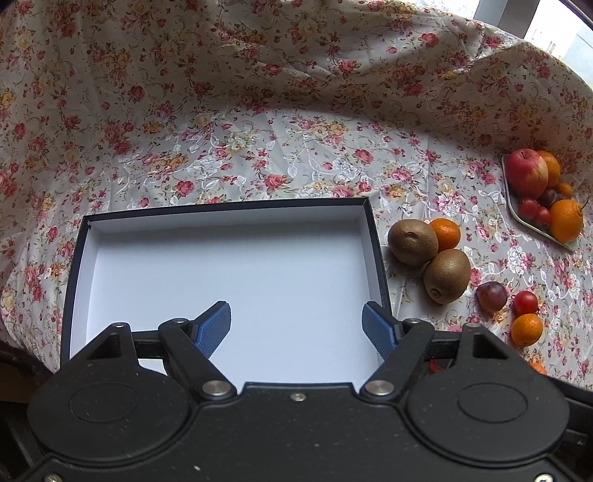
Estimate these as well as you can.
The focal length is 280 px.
Where along the depth axis is the spot at (x=80, y=103), counting from the camera (mm)? Digits only.
276
Find the distance between the spot at (x=309, y=180) and the camera. Answer in mm. Digits only.
319
What's the distance from my viewpoint to the mandarin near (x=446, y=233) (mm)? Digits only.
262
